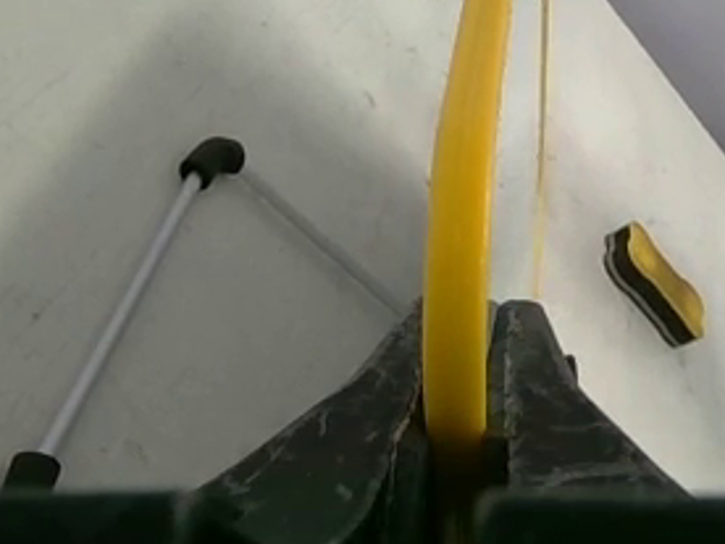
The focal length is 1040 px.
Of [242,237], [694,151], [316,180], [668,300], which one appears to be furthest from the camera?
[694,151]

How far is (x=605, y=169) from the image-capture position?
608 millimetres

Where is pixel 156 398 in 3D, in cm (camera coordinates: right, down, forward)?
(-5.3, 3.3, 28.6)

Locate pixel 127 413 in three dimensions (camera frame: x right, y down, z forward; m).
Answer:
(-0.059, 0.036, 0.277)

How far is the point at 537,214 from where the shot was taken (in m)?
0.508

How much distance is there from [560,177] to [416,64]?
0.379 ft

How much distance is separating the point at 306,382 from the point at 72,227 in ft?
0.283

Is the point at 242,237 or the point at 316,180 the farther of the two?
the point at 316,180

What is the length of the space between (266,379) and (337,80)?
15.6cm

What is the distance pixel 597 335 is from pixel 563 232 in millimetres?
58

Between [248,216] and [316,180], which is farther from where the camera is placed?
[316,180]

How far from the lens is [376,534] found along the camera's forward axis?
0.073m

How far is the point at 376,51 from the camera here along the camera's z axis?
0.465m

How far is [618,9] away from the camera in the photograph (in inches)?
32.73

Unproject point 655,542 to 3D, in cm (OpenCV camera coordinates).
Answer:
(0.9, 0.9, 3.3)

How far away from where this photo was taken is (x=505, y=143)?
51.7cm

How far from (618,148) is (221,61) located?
0.339m

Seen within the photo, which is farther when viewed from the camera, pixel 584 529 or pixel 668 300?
pixel 668 300

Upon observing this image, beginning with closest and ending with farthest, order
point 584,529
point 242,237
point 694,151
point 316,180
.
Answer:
point 584,529 → point 242,237 → point 316,180 → point 694,151

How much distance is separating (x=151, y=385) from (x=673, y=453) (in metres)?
0.305

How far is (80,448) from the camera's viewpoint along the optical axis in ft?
0.862

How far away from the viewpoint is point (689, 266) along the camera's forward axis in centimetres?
64.2

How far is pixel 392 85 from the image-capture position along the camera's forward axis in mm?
461
